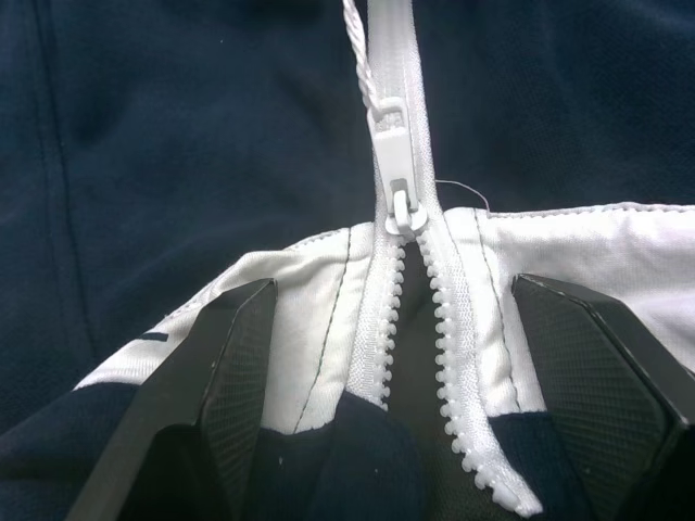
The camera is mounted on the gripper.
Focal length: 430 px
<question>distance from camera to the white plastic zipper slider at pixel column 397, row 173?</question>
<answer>103 mm.</answer>
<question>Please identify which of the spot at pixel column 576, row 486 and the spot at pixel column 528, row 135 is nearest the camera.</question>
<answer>The spot at pixel column 576, row 486.</answer>
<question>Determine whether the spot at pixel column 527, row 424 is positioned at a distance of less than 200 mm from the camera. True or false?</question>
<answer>True.</answer>
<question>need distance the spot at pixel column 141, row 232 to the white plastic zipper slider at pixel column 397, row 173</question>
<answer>68 mm.</answer>
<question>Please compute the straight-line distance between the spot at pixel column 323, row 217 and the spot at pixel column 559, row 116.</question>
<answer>64 mm.</answer>
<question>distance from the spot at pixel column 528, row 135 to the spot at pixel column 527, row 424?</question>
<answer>69 mm.</answer>
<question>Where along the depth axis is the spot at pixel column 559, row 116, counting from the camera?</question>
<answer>105 mm.</answer>
